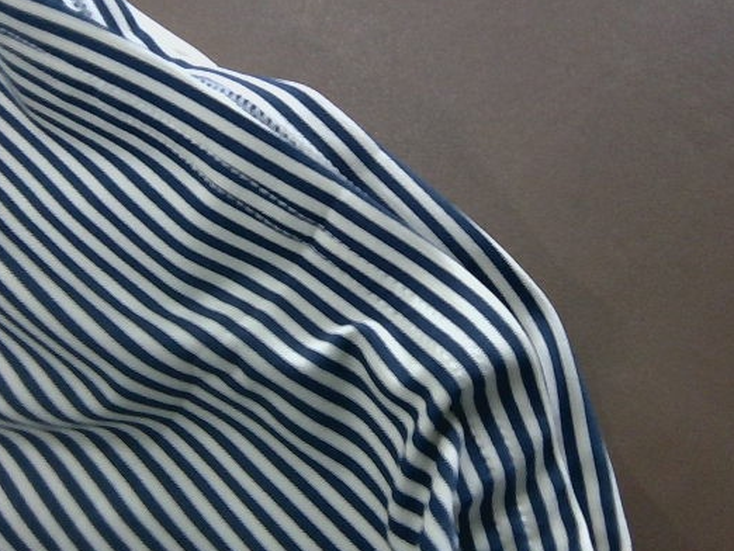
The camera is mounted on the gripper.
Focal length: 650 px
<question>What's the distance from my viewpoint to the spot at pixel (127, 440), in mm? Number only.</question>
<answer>176</answer>
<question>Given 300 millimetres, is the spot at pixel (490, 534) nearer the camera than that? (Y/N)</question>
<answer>Y</answer>
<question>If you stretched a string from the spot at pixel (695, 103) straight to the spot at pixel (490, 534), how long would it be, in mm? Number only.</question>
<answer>124</answer>
